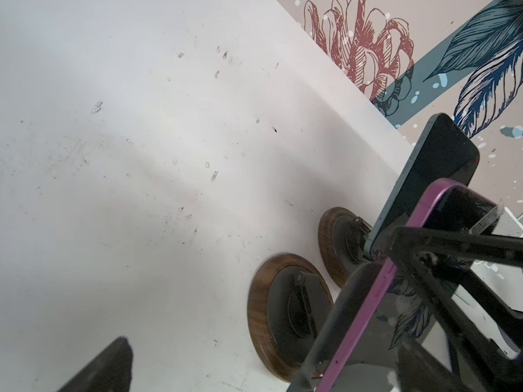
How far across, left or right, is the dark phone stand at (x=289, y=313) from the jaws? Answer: 0.024 meters to the right.
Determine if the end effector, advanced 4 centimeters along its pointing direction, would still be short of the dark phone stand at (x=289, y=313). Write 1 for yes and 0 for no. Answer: 1
